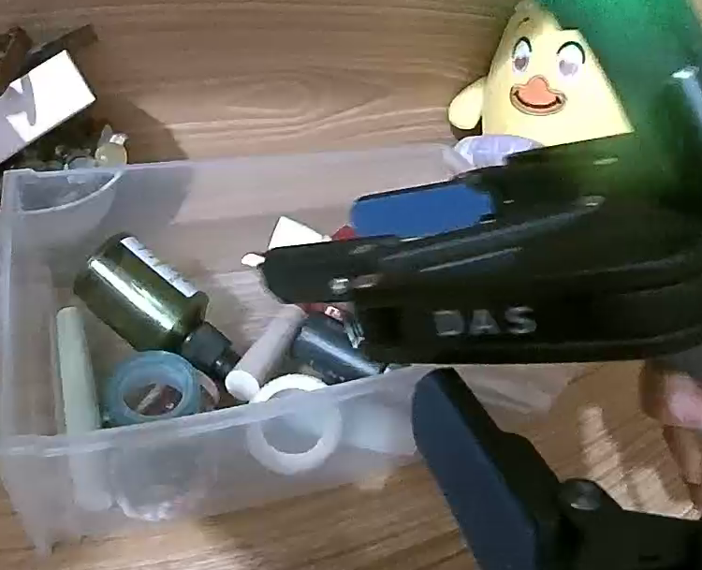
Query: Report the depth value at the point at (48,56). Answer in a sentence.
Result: Relative to the camera, the point at (48,56) sits at a depth of 25.3 cm.
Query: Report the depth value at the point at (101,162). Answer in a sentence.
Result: Relative to the camera, the point at (101,162) sits at a depth of 29.6 cm.
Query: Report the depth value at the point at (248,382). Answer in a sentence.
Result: Relative to the camera, the point at (248,382) sits at a depth of 23.0 cm.
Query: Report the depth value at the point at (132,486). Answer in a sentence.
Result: Relative to the camera, the point at (132,486) sits at a depth of 17.3 cm.
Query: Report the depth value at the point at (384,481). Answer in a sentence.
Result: Relative to the camera, the point at (384,481) sits at a depth of 24.7 cm.
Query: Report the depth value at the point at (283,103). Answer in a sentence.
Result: Relative to the camera, the point at (283,103) sits at a depth of 40.9 cm.
